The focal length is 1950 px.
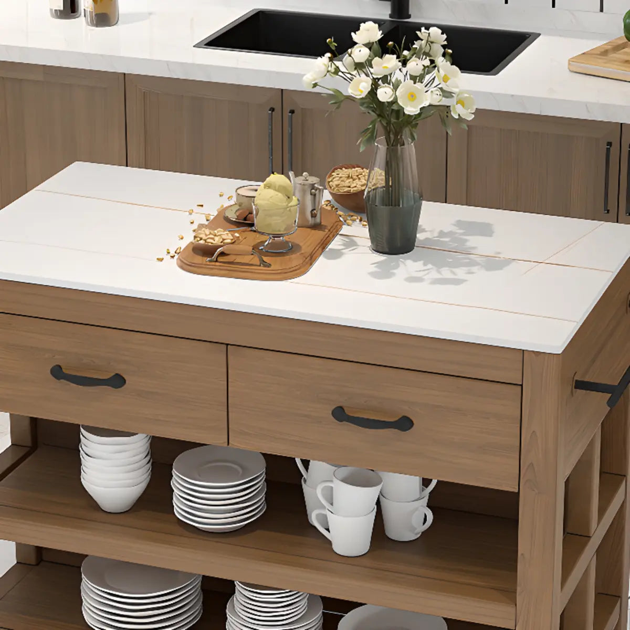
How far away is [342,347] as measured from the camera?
139 inches

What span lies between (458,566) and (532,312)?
59 cm

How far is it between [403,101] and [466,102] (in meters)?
0.15

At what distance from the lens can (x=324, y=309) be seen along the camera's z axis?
3.55 meters

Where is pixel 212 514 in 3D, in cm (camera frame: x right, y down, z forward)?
(-21, 41, 403)

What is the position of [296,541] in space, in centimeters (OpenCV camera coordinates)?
(-4, 46, 399)

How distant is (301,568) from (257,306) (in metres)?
0.59

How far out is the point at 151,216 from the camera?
4271 millimetres

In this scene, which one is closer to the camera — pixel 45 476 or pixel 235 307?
pixel 235 307

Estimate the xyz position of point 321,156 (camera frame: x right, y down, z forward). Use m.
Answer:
(0.02, -0.50, 6.21)

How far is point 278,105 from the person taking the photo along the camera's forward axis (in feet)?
20.0

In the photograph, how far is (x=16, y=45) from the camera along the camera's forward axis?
6.37 meters

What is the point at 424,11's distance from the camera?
270 inches

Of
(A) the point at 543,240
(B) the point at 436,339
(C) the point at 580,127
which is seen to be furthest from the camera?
(C) the point at 580,127

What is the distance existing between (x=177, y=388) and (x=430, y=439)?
527 millimetres

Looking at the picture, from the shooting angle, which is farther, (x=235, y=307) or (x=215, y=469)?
(x=215, y=469)

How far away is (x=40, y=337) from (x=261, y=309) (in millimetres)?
530

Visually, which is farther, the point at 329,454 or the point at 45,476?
the point at 45,476

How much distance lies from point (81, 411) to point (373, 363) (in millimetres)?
684

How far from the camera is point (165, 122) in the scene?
637 cm

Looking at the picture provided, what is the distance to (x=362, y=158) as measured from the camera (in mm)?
6095

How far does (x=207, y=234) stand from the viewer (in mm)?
3902

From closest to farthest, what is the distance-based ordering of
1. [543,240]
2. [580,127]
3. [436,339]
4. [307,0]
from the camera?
1. [436,339]
2. [543,240]
3. [580,127]
4. [307,0]
